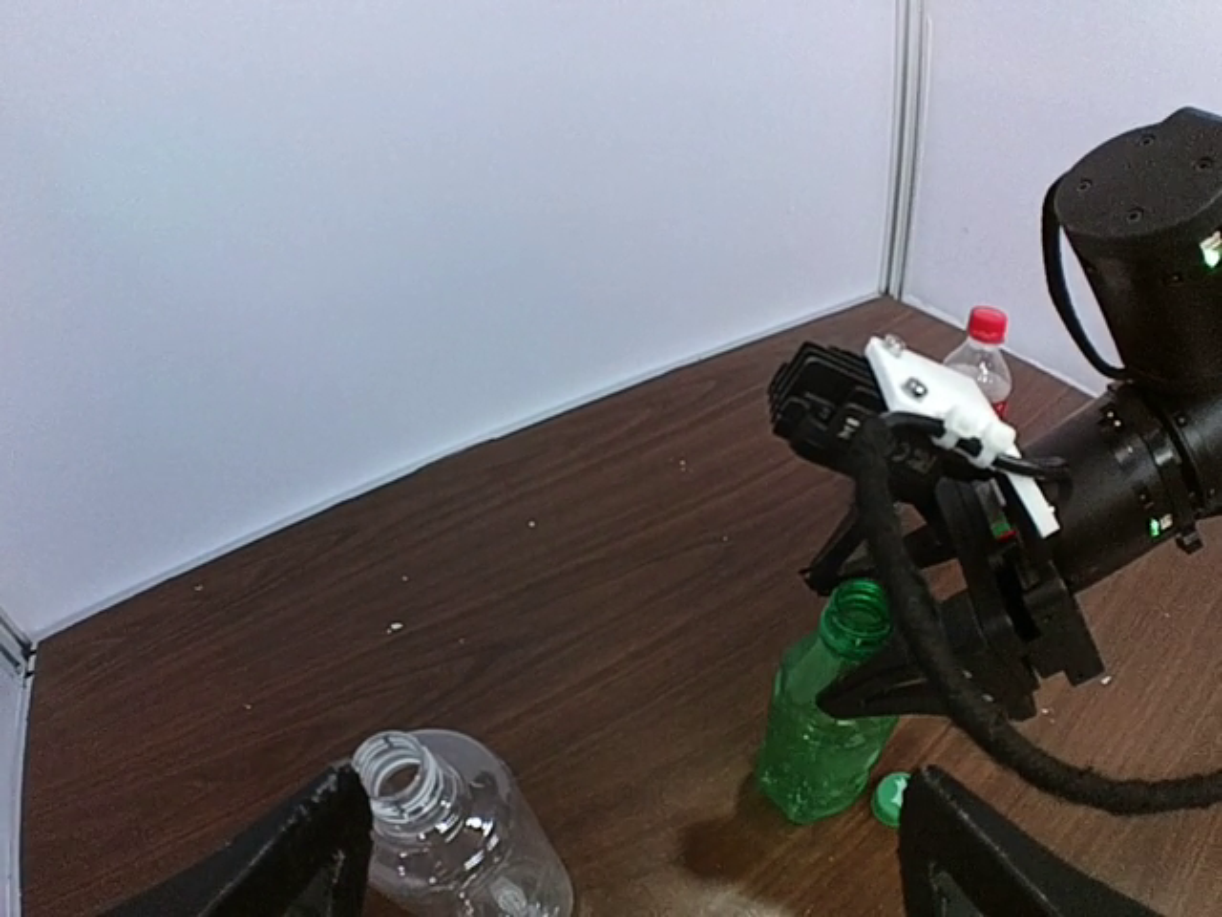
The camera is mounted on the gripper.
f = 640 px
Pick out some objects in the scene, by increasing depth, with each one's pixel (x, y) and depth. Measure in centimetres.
- clear plastic bottle: [455, 833]; 18.2 cm
- bottle with red cap: [980, 358]; 43.5 cm

